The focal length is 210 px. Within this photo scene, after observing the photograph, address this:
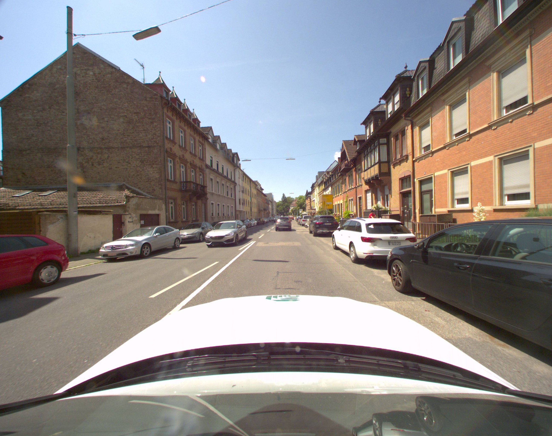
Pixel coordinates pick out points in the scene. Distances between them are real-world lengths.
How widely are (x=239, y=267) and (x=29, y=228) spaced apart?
9.98 meters

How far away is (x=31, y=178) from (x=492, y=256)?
1113 inches

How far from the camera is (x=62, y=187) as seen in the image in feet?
57.3

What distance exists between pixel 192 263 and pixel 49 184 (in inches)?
768

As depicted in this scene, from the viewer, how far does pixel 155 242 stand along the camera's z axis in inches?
397

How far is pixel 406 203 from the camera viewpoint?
48.7 feet

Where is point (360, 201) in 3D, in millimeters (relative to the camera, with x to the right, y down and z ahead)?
(9649, -1767, 24805)

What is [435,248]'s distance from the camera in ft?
11.5

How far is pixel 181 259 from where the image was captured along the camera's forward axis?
872cm

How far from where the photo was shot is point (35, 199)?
1571 cm

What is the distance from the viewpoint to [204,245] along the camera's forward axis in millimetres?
12993

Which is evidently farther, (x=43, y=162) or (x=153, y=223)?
(x=43, y=162)

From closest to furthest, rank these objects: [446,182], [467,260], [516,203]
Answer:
1. [467,260]
2. [516,203]
3. [446,182]

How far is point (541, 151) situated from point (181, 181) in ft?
76.3

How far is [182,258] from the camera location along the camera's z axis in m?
8.83

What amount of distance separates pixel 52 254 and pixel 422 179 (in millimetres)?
16855

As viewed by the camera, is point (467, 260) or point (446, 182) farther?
point (446, 182)

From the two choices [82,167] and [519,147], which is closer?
[519,147]

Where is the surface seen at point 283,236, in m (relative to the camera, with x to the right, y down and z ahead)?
(0.28, 1.54, 16.29)

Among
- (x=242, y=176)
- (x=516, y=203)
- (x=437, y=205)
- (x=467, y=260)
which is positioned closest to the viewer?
(x=467, y=260)

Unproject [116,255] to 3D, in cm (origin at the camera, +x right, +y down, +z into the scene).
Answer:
(-681, 159, 860)

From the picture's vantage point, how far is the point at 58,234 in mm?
9447

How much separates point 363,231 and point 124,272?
7.67 metres
